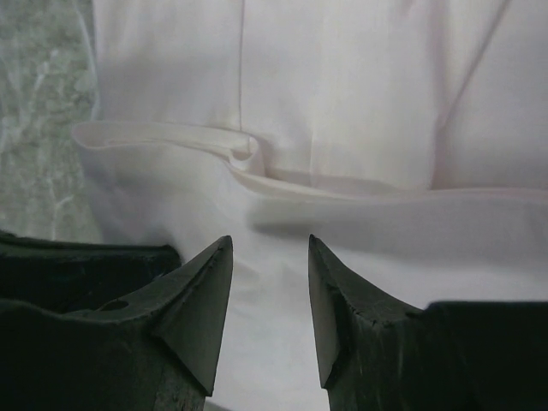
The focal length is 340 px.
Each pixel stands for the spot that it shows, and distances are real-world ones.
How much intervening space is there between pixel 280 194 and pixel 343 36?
7.6 cm

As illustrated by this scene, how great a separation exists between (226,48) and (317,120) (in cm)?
6.2

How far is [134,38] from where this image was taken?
0.588 ft

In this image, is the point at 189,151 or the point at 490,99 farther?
the point at 189,151

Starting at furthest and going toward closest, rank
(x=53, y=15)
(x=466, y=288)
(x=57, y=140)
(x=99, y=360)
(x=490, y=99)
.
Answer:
(x=57, y=140), (x=53, y=15), (x=466, y=288), (x=490, y=99), (x=99, y=360)

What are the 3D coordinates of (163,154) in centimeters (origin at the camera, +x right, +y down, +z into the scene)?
(-6.4, -2.7, 18.3)

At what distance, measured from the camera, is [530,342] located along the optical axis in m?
0.031

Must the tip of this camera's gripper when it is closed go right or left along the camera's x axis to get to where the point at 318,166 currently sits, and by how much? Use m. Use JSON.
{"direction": "right", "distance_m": 0.024}

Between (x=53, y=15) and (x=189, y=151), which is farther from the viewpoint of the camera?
(x=53, y=15)

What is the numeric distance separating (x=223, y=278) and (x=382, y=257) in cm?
8.1

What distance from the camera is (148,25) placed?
177 millimetres

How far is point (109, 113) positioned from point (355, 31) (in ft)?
0.461

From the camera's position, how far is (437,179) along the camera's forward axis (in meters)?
0.157

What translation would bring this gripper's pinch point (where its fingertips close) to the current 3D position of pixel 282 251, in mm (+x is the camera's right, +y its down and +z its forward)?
(6, 7, 29)

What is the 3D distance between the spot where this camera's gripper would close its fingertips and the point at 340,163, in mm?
52

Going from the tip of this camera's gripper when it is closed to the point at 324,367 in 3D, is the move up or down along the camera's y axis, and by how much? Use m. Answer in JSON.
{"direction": "down", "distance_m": 0.028}

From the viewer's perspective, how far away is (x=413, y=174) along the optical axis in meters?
0.151

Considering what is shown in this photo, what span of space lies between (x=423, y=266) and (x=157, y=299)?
5.11 inches

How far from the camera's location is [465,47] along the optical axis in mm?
139

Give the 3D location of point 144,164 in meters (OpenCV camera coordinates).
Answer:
(-0.076, -0.022, 0.185)

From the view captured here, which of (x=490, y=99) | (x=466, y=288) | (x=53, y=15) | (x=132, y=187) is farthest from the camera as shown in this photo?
(x=53, y=15)

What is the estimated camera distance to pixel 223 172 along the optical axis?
0.558ft

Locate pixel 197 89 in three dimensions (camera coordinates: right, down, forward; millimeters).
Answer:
(-45, -62, 181)

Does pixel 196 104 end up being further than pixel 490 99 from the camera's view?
Yes

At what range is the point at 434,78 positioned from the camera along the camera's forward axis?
14.1cm

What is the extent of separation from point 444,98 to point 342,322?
0.120 meters

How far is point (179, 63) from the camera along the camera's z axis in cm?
18.0
